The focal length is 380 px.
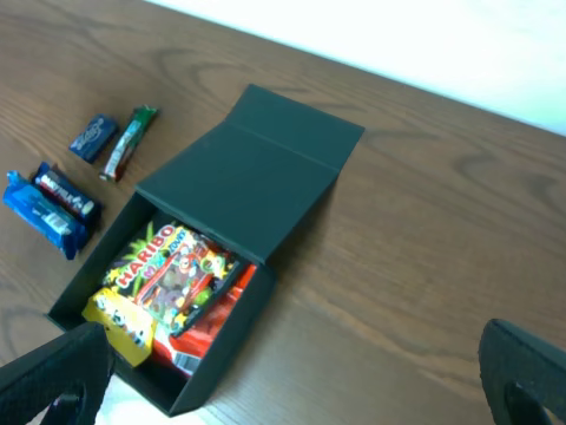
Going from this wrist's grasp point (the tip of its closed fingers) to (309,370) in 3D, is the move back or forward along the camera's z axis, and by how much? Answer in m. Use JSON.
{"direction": "forward", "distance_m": 0.352}

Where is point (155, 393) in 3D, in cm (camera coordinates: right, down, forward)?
(-13.7, 19.4, 41.2)

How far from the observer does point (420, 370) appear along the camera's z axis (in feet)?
1.39

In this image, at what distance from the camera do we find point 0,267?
58.3 cm

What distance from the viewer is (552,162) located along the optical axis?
1.567 feet

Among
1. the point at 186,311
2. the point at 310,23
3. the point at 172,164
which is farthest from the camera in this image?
the point at 310,23

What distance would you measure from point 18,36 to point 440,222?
872mm

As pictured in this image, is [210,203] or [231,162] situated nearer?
[210,203]

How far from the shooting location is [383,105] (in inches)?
21.81

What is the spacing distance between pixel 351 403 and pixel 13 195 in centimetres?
55.8

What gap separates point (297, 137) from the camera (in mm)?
560

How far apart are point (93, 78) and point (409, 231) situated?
0.60 meters

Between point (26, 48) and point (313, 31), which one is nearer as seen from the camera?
point (313, 31)

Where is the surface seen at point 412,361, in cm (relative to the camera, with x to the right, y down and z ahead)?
(14.6, 16.8, 42.9)

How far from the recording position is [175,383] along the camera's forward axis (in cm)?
44.9

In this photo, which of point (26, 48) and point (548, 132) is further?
point (26, 48)

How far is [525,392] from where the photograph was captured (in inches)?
2.96

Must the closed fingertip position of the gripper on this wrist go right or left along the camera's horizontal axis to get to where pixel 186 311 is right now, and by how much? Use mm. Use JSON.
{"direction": "left", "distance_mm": 110}

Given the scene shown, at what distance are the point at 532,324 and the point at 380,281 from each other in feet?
0.56

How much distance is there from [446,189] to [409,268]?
4.59 inches

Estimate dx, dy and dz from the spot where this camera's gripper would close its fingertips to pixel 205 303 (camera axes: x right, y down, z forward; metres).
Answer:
(-0.088, 0.069, 0.341)

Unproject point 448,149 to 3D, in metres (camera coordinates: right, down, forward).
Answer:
(0.224, -0.085, 0.511)

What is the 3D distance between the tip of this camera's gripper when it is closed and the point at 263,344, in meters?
0.40

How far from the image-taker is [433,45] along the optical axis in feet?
1.59

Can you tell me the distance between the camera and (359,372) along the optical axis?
43.6 cm

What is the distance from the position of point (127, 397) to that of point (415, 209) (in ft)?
1.42

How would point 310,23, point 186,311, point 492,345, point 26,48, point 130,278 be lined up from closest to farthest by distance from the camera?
point 492,345, point 186,311, point 130,278, point 310,23, point 26,48
